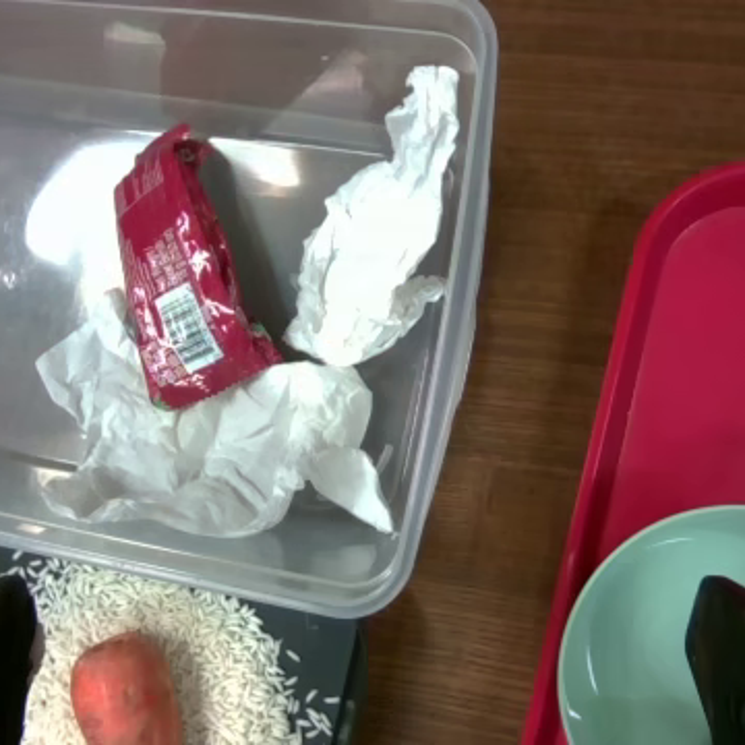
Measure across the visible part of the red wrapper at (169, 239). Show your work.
Physical span ≈ 10.7 cm
Opposite edges: (141, 153), (219, 391)
Span in the image = √((219 - 141)² + (391 - 153)²) = 250 px
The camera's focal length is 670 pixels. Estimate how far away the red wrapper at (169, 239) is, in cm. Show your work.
Depth = focal length × physical span / span in the image = 670 × 10.7 / 250 = 28.7 cm
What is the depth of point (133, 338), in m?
0.275
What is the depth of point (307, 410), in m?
0.262
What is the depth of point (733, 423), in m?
0.266
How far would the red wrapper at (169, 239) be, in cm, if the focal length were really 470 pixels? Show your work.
Depth = focal length × physical span / span in the image = 470 × 10.7 / 250 = 20.1 cm
